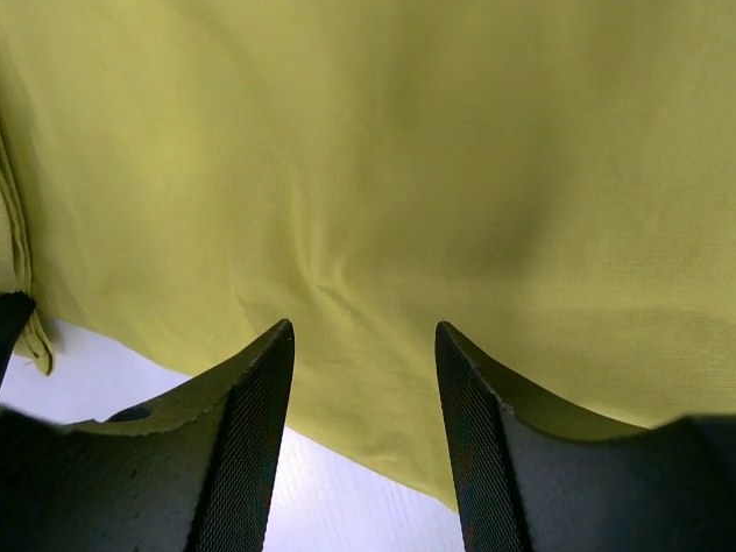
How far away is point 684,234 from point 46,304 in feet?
0.996

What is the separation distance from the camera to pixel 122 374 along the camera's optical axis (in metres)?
0.267

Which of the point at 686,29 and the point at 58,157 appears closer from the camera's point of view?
the point at 686,29

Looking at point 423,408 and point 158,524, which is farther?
point 423,408

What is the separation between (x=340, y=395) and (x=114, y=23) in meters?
0.167

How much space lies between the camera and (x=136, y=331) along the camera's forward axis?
233 millimetres

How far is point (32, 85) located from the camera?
187mm

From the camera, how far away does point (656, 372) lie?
14.1cm

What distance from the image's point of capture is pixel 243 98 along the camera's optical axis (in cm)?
15.7

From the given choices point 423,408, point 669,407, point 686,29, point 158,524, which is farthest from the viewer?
point 423,408

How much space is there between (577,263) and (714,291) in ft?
0.119

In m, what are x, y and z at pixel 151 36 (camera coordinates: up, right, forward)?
(0.084, -0.075, 0.158)

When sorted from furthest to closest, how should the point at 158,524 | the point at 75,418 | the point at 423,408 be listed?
the point at 75,418, the point at 423,408, the point at 158,524

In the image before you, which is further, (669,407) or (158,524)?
(669,407)

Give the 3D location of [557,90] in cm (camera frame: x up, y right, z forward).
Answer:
(4.9, 5.0, 11.9)

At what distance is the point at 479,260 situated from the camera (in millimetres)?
150

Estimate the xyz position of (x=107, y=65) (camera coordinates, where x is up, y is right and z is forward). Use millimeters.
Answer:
(79, -97, 169)

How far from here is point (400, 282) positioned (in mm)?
166

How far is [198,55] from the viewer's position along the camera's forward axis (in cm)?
15.5

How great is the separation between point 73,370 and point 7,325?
0.179ft

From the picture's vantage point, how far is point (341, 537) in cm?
26.0

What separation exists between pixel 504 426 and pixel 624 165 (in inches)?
3.37
